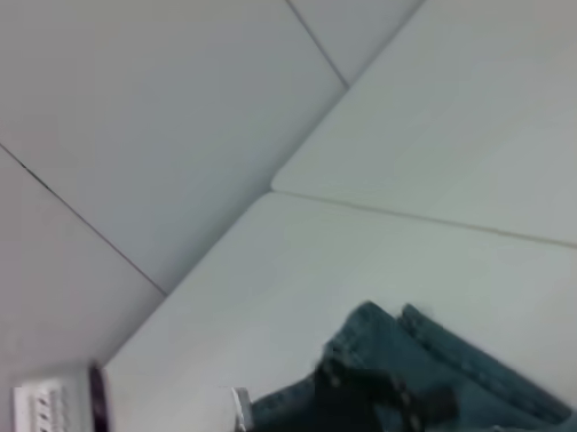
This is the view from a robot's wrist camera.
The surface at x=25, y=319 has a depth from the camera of 82.8 cm.
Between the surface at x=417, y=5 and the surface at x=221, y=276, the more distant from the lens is the surface at x=417, y=5.
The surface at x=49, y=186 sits 81.8 cm from the camera.
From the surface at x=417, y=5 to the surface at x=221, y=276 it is 52.1 cm.
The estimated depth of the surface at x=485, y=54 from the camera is 82.2 cm.
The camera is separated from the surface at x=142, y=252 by 89.2 cm.
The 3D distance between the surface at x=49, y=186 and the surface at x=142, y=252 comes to 14.0 cm.
